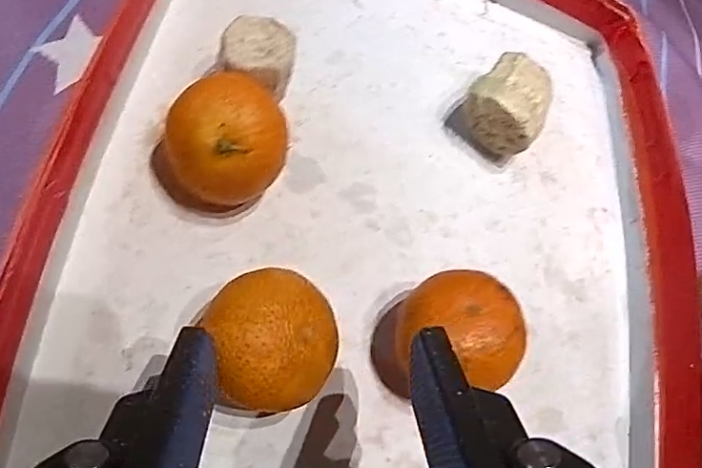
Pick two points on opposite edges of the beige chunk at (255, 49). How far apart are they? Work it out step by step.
Real span ≈ 2.4 cm
Endpoints: (221, 32), (293, 68)
Apparent span = √((293 − 221)² + (68 − 32)²) = 80 px
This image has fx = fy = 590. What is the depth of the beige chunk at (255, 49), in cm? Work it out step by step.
Distance = focal length × real span / apparent span = 590 × 2.4 / 80 = 17.7 cm
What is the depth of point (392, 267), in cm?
17.6
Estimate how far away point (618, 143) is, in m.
0.231
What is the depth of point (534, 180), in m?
0.209
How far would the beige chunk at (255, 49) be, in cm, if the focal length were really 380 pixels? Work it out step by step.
Distance = focal length × real span / apparent span = 380 × 2.4 / 80 = 11.4 cm
